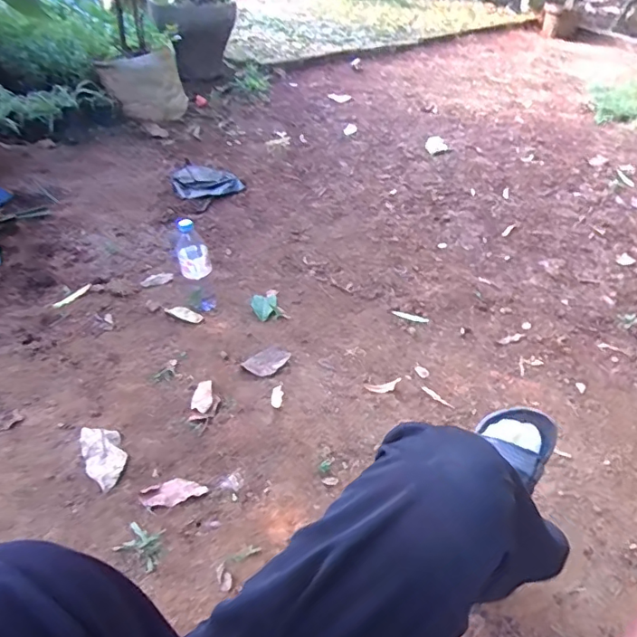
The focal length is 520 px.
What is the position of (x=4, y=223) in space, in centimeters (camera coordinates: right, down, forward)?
(-84.1, -25.3, 140.1)

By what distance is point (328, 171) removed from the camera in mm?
1852

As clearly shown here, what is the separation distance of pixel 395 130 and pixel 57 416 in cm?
168.3

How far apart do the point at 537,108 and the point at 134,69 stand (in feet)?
5.679

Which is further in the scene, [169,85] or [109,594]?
[169,85]

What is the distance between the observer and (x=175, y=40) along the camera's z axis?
1.891m

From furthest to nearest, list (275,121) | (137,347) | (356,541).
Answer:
(275,121) → (137,347) → (356,541)

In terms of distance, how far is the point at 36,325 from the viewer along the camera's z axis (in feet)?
3.818

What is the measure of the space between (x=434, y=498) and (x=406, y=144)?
6.184 ft

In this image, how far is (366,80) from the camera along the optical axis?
8.296 ft

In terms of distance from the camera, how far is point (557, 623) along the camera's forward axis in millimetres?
730

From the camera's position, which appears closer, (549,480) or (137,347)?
(549,480)

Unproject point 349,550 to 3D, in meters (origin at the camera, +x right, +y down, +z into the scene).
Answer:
(0.020, 0.151, 0.341)

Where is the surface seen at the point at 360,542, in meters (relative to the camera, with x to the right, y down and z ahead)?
(0.027, 0.145, 0.340)

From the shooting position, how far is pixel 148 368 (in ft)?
3.602

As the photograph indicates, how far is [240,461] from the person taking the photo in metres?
0.931

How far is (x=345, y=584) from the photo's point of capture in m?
0.339

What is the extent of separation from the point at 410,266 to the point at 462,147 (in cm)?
88.3

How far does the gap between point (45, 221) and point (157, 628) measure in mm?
1474

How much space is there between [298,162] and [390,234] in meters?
0.554

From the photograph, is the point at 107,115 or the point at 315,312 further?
the point at 107,115

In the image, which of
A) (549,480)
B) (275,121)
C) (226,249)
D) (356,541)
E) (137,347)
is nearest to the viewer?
(356,541)

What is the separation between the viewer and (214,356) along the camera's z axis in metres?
1.129
